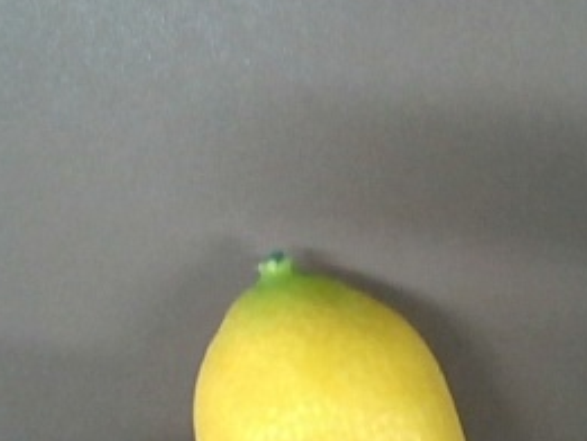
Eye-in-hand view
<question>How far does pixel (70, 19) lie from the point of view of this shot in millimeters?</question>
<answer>roughly 223 millimetres</answer>
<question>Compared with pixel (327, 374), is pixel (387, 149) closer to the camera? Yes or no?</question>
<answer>no</answer>
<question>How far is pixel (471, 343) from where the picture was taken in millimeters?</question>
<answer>roughly 227 millimetres</answer>
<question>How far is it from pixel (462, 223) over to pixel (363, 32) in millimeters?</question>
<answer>roughly 53 millimetres</answer>
